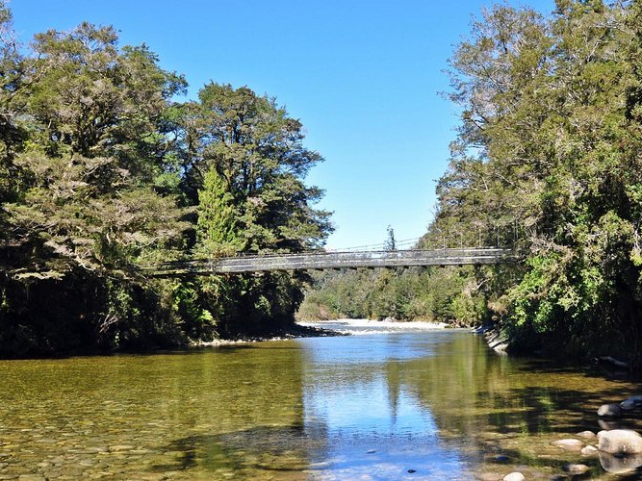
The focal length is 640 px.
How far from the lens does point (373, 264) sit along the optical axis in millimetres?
34272

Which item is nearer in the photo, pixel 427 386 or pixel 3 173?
pixel 427 386

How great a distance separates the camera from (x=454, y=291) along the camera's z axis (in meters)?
62.0

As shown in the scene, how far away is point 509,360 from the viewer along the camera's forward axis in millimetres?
24858

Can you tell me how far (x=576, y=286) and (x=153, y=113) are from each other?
82.5 feet

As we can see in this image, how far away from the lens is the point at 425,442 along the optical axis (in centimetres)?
978

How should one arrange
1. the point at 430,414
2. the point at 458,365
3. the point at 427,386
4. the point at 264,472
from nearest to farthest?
the point at 264,472 → the point at 430,414 → the point at 427,386 → the point at 458,365

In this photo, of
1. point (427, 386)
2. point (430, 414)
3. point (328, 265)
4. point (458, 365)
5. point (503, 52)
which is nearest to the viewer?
point (430, 414)

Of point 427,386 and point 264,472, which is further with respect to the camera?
point 427,386

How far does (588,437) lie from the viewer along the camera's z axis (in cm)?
946

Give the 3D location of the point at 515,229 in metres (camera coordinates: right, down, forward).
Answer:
(7.88, -0.45, 25.68)

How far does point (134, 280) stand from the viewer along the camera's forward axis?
2990 cm

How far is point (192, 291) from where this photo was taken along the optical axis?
3963 centimetres

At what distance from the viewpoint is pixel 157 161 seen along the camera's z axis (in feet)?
150

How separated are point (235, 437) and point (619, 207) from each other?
11651mm

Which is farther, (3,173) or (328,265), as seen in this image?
(328,265)

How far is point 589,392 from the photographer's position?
1462 centimetres

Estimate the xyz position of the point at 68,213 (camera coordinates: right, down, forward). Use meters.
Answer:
(-10.06, -1.09, 26.28)

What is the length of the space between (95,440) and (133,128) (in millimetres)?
26228

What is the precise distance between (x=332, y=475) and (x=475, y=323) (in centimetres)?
5749

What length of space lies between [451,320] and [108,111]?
161ft

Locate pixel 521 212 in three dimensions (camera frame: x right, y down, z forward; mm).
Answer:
(7153, -1013, 22618)

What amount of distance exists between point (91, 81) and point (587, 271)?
23.6 metres
